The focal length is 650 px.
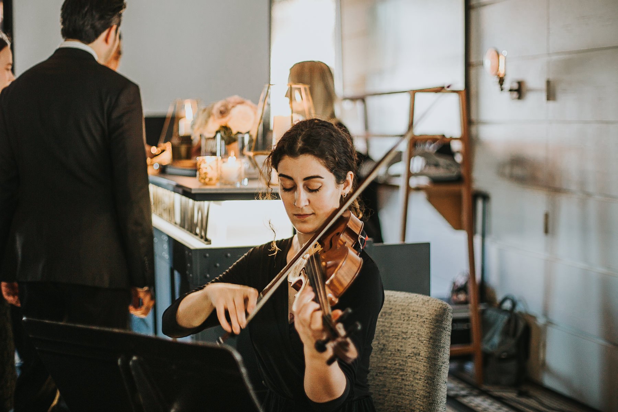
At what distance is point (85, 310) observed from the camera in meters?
1.87

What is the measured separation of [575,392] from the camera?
9.19 ft

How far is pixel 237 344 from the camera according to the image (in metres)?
1.84

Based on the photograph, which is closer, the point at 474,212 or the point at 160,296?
the point at 160,296

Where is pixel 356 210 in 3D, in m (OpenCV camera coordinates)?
(0.11, 0.01, 1.44)

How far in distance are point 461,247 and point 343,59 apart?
2015 millimetres

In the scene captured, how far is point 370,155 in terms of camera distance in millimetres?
4574

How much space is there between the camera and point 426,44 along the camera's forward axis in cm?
383

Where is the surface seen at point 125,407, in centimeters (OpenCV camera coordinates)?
(-27, 29, 94)

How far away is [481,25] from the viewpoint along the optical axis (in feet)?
10.8

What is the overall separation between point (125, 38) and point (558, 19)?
8.21 feet

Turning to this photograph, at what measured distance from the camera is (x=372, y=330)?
1147 mm

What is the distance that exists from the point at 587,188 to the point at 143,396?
226 cm

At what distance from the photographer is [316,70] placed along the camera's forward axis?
2.53m

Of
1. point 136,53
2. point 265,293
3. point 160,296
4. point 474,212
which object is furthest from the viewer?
point 136,53

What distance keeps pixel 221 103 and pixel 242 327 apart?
1.35 metres

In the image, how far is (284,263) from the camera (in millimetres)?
1336

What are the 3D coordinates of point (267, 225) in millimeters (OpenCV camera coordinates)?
(-134, 64, 2082)

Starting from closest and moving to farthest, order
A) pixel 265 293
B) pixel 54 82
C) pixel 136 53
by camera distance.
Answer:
pixel 265 293
pixel 54 82
pixel 136 53

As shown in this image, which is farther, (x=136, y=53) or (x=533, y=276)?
(x=136, y=53)

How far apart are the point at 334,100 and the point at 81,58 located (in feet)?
3.43

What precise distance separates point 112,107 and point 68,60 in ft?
0.61
